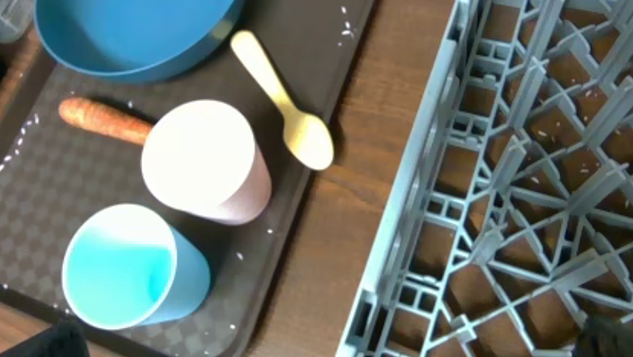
Looking through the camera, the spot at (29,261) is about 414 mm away.
The distance from the camera to the spot at (138,305) is 359 mm.
The depth of the spot at (498,211) is 344 mm.
Measured from the camera, the spot at (546,131) is 367 mm away.
Relative to the camera, the spot at (168,138) sits at a depth of 339 mm.
